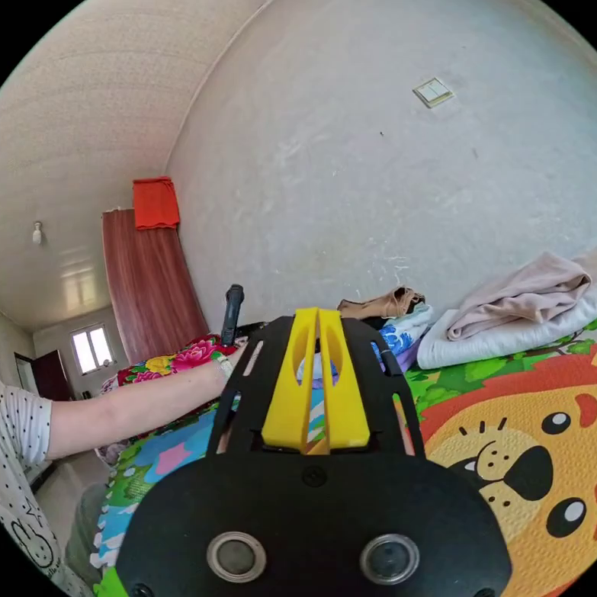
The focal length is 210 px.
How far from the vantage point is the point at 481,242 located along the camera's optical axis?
50.2 cm

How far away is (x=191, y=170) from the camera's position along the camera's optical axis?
62.32 inches

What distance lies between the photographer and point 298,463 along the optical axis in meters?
0.045

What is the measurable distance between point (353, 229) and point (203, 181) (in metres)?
1.334

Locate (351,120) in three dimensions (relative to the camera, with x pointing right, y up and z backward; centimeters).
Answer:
(19.6, 71.3, -67.3)

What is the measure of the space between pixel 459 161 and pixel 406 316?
1.788ft

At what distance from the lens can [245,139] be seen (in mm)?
1078

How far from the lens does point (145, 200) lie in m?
1.688

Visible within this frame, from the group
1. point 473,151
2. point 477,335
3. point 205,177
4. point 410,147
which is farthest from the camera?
point 205,177

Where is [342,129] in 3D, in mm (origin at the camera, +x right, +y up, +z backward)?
(164, 685, -710)

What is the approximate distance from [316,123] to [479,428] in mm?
1113

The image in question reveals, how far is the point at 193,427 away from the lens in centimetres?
62.4

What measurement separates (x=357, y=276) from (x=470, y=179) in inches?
21.28

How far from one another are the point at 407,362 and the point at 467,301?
257 mm

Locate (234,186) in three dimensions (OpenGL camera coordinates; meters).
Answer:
(-0.408, 0.701, -1.226)

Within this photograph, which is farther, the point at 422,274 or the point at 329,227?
the point at 329,227

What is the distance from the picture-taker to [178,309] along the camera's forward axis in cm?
166.6

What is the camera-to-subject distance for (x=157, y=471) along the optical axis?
34.8 cm

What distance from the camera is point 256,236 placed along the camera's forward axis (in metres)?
1.168

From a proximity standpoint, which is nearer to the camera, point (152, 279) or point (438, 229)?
point (438, 229)

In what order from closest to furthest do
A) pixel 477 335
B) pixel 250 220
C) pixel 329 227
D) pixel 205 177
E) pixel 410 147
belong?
pixel 477 335, pixel 410 147, pixel 329 227, pixel 250 220, pixel 205 177

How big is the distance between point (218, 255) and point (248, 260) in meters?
0.369

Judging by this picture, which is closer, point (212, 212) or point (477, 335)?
point (477, 335)
